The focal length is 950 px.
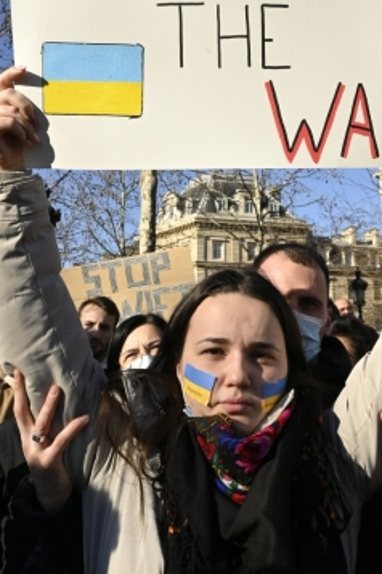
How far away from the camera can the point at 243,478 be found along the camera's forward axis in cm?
197

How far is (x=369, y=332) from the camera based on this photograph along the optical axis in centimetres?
432

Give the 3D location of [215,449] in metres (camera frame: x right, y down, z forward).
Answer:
(0.05, 0.34, 1.99)

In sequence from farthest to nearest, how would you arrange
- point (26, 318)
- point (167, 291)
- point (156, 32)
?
point (167, 291) → point (156, 32) → point (26, 318)

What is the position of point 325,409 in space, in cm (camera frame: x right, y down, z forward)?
(31, 29, 224)

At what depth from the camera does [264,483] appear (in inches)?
75.6

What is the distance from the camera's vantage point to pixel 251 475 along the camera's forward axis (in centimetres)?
198

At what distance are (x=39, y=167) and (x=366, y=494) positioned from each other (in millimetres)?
1037

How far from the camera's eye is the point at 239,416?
2025 mm

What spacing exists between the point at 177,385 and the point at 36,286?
0.41m

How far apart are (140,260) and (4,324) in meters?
5.40

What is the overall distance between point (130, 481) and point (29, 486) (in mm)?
246

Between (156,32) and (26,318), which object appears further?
(156,32)

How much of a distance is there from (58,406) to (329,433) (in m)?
0.59

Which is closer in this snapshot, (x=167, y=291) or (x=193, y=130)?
(x=193, y=130)

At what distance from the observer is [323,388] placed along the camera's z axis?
2187mm

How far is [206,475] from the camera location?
1.97 m

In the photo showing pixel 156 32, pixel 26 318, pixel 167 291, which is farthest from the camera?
pixel 167 291

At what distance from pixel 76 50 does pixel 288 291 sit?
43.1 inches

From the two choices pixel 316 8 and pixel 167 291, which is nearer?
pixel 316 8

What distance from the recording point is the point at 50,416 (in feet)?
6.58

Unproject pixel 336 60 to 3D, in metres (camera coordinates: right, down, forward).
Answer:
(0.36, -0.56, 2.32)

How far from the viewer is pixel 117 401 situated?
212cm
